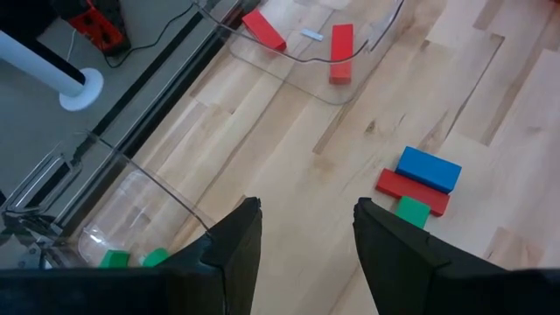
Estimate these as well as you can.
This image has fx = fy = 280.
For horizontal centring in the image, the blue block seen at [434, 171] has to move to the left.
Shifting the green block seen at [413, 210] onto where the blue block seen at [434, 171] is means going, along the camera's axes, 1.0 inches to the right, 1.6 inches up and 0.3 inches forward.
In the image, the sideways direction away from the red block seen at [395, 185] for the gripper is left.
